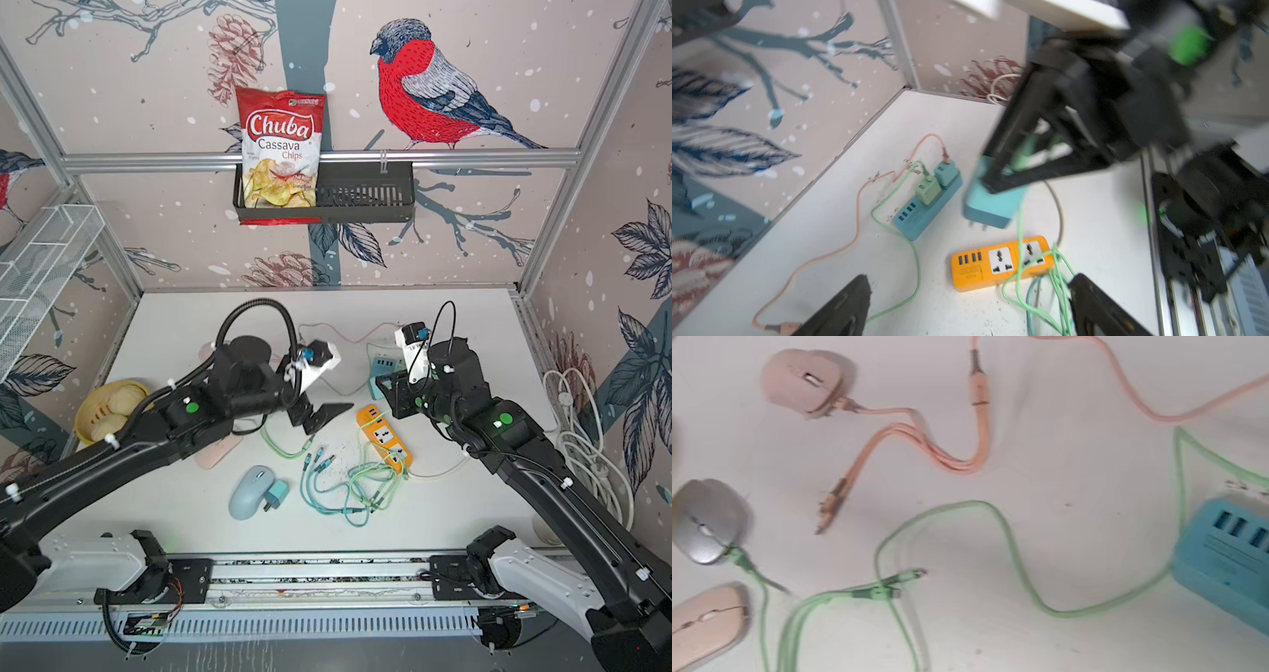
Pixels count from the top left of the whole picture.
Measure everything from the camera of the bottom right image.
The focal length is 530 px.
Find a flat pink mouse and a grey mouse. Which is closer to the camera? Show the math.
Flat pink mouse: pixel (690, 636), depth ≈ 44.3 cm
Grey mouse: pixel (703, 520), depth ≈ 49.7 cm
Depths: 44.3 < 49.7
Closer: flat pink mouse
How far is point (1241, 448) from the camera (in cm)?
37.3
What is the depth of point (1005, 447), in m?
0.44
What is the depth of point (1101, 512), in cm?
38.7
